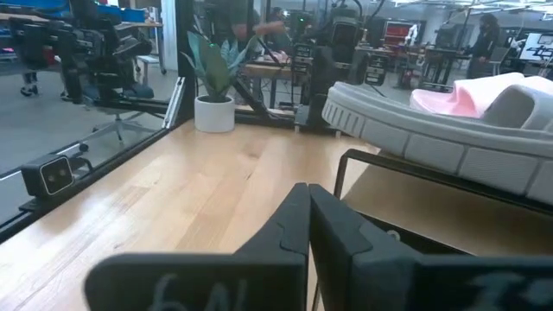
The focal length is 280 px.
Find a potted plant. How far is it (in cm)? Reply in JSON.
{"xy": [216, 61], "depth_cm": 61.7}
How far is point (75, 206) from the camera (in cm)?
37.8
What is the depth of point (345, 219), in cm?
7.4
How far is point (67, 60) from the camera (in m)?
0.697
